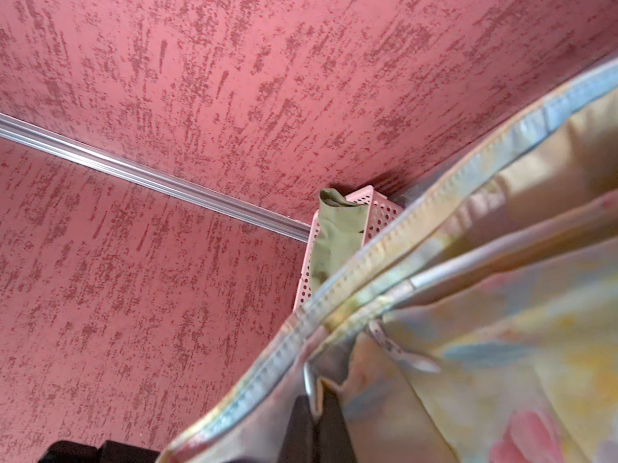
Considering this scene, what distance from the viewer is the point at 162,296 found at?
2.397ft

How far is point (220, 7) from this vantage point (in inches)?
15.55

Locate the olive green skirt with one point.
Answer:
[342,239]

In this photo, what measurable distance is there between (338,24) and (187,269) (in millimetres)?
585

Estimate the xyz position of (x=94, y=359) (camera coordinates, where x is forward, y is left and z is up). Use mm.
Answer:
(646, 415, -232)

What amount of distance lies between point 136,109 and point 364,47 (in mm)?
416

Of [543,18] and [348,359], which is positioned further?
[543,18]

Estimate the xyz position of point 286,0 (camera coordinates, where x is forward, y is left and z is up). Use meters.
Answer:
(0.378, 0.026, 0.252)

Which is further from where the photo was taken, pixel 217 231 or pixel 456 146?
pixel 217 231

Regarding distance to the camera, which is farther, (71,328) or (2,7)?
(71,328)

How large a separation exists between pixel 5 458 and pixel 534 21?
38.14 inches

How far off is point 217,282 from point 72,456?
2.168 ft

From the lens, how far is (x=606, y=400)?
15.6cm

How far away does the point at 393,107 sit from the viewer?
499 mm

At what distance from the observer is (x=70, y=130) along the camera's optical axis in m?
0.68

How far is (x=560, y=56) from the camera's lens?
395 millimetres

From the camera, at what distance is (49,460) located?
0.456 ft

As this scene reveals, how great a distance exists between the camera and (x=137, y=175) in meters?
0.76
